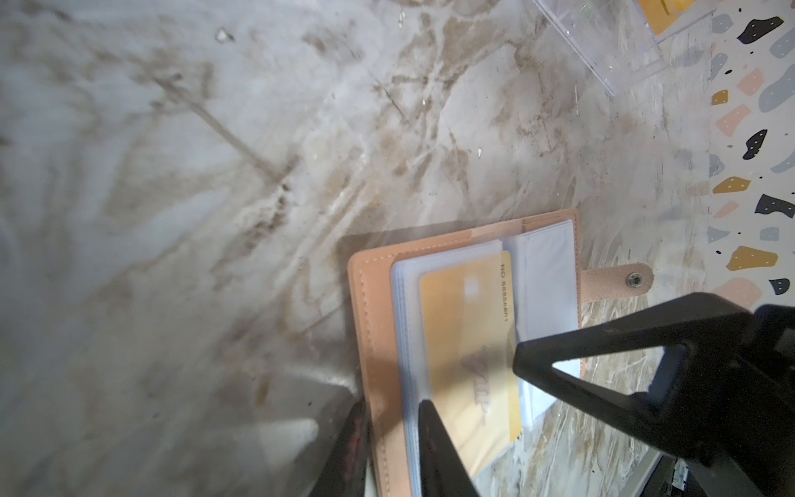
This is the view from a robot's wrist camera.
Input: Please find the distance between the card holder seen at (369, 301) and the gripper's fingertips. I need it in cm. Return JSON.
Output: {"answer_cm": 3.8}
